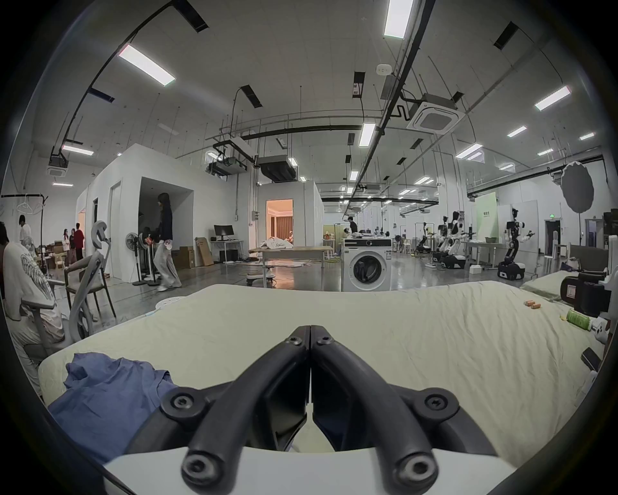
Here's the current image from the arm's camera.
- camera to point column 280, row 91 distance pls
I need it in metres.
- 4.16 m.
- Estimate how far point column 253, row 230 lies from point column 223, row 361 in the physical scene. I need it in metres.
- 6.99 m.
- How far back from the lens is point column 253, row 230? I need it in metres.
- 7.00 m.
- Depth to point column 352, row 98, please. I need it in metres.
- 4.43 m.
- Which is further into the scene, point column 412, row 142 or point column 252, row 110?
- Point column 412, row 142.
- Estimate the camera's range to point column 223, row 361. I need it in metres.
- 0.37 m.
- What depth does the camera see point column 185, row 157 at? I need it in metres.
- 6.77 m.
- Give the 3D distance separating point column 185, row 157 and point column 412, row 142. I need it in metres.
- 10.76 m.
